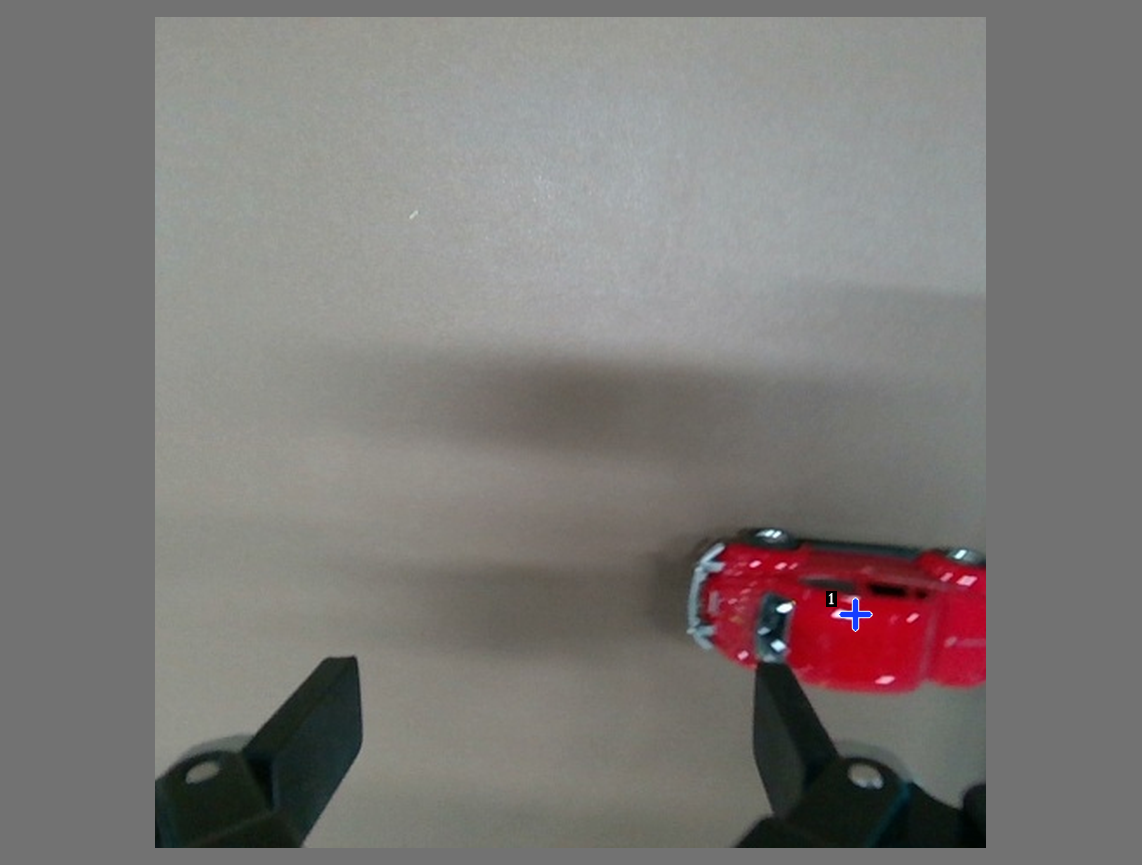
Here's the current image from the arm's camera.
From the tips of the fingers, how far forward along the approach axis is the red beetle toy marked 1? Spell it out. Two inches
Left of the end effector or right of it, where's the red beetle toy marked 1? Right
